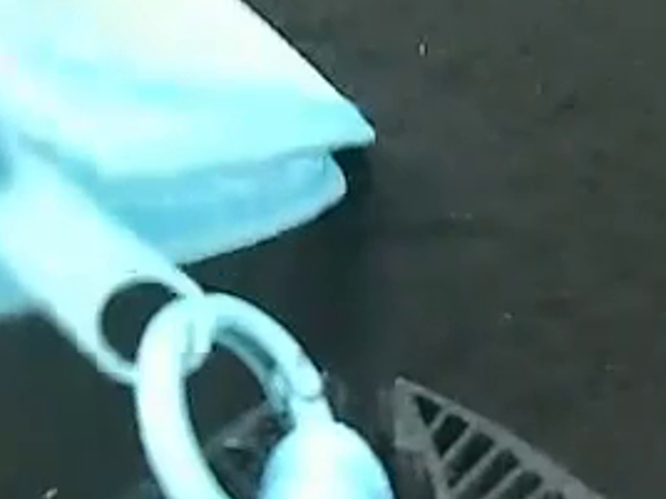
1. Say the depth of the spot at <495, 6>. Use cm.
27.1 cm.
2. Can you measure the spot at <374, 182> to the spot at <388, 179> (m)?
0.003 m.
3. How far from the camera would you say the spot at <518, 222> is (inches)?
9.7 in.
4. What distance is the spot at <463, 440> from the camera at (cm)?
11.5 cm.
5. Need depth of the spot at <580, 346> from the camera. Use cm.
23.7 cm.
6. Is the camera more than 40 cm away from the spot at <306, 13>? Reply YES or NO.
NO.
